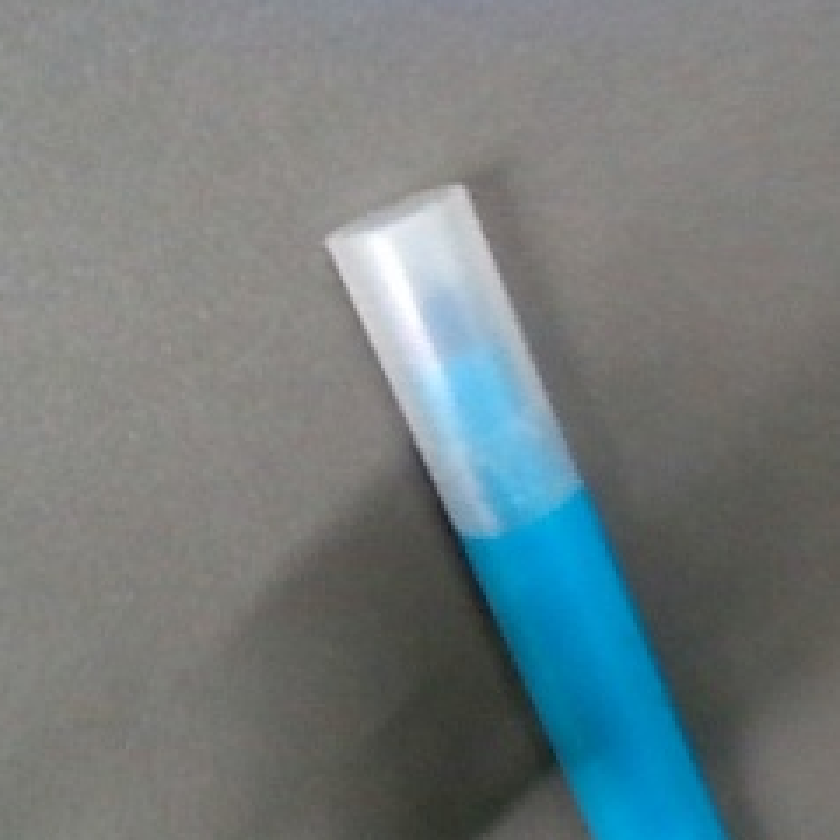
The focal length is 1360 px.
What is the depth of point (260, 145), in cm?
13.9
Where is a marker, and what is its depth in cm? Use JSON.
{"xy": [596, 691], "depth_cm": 15.7}
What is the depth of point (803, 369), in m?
0.157
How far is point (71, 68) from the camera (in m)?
0.134
